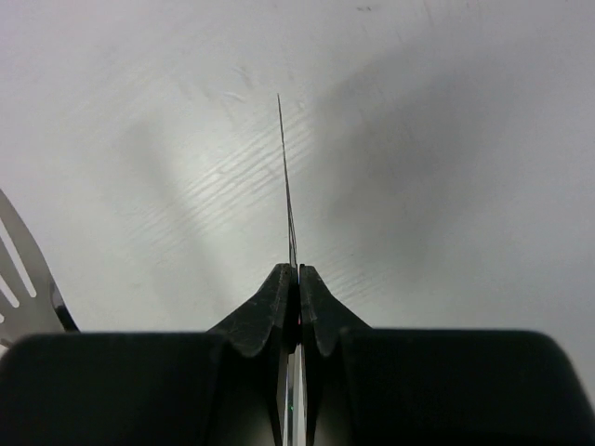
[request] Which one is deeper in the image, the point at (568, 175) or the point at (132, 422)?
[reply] point at (568, 175)
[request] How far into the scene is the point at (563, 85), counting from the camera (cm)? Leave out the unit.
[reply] 18.0
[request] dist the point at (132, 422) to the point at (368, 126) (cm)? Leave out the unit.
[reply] 18.6
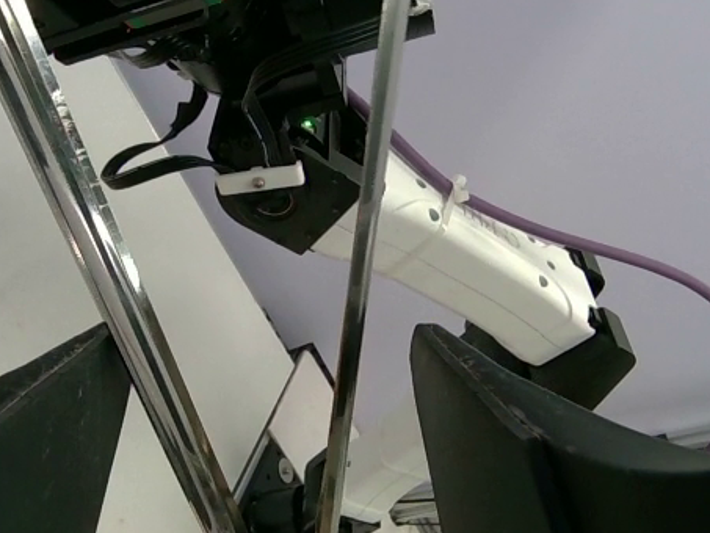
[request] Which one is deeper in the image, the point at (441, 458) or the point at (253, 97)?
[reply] point at (253, 97)
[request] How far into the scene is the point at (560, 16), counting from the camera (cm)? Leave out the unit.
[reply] 66.4
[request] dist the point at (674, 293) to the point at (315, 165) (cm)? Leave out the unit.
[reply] 64.8
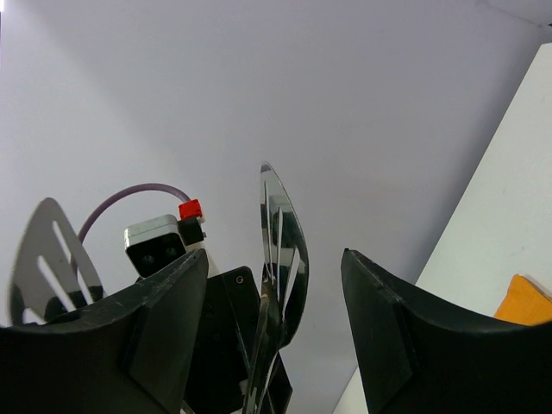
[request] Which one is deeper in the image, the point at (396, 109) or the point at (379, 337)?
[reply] point at (396, 109)
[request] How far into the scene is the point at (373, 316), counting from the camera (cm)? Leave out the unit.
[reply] 9.8
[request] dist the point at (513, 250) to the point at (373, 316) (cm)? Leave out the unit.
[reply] 51.2
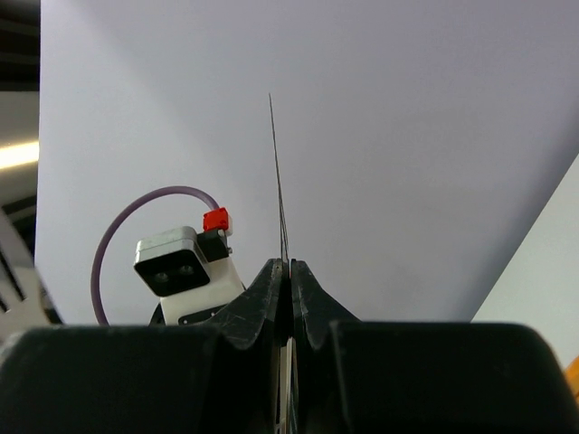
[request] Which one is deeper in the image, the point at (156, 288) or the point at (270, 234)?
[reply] point at (270, 234)
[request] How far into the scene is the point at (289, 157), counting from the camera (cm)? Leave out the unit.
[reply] 64.8
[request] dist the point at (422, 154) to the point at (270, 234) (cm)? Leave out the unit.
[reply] 31.5
